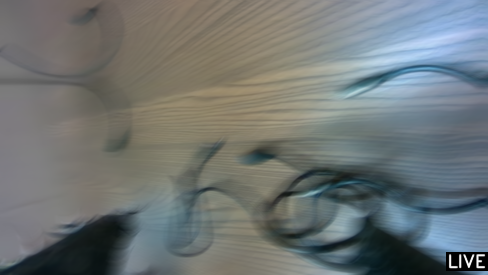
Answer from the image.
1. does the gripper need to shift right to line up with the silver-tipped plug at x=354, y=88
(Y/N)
Y
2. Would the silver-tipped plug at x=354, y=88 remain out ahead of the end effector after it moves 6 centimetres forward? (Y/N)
Y
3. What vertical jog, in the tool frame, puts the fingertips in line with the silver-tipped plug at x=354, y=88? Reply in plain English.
The TCP, moving up or down in the tool frame to center on the silver-tipped plug at x=354, y=88, needs to go 1.9 centimetres up.
